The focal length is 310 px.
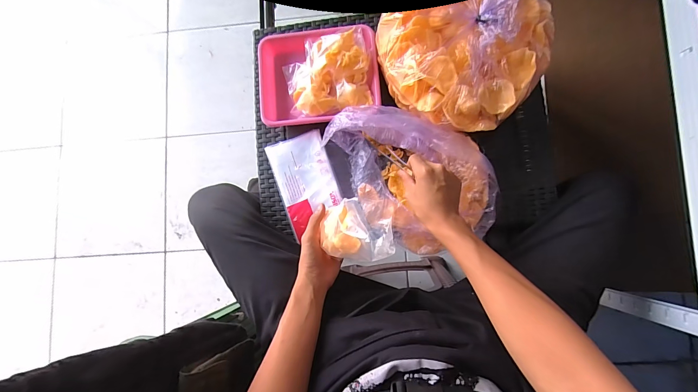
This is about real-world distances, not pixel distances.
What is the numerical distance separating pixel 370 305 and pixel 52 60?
62.58 inches

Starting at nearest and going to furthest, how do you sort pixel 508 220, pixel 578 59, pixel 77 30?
1. pixel 508 220
2. pixel 578 59
3. pixel 77 30

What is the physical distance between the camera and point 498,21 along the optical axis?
45.8cm

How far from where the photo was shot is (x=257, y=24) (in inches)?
43.85

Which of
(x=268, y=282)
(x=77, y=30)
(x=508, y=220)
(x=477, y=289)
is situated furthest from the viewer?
(x=77, y=30)

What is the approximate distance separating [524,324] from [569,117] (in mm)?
644

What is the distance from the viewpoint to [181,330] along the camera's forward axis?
39.0cm

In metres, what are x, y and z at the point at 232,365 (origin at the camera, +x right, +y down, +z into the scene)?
(-0.154, 0.224, 0.415)

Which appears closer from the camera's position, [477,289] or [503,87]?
[477,289]

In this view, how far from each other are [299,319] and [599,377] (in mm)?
317

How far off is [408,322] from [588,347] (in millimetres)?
192

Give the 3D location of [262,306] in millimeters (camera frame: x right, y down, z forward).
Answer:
(-129, 164, 466)

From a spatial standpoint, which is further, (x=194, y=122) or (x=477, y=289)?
(x=194, y=122)

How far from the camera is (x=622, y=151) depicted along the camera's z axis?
0.66m

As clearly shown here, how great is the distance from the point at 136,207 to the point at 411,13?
1068 millimetres

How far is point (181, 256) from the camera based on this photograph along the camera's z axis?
106.2 centimetres

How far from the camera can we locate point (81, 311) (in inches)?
41.24

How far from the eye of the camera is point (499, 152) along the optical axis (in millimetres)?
570

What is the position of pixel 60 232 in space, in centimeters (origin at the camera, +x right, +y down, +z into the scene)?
(-98.5, 12.3, 107.2)

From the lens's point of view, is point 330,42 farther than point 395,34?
Yes

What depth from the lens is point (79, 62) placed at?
1.23m

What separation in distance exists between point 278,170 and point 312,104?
0.456ft

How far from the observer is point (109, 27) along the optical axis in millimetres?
1260
